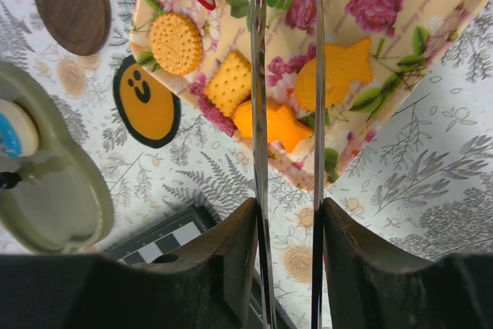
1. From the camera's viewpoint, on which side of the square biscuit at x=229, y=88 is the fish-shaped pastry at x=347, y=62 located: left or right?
right
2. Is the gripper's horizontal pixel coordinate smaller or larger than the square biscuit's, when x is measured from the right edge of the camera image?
smaller
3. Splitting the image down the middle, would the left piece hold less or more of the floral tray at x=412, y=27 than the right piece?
less
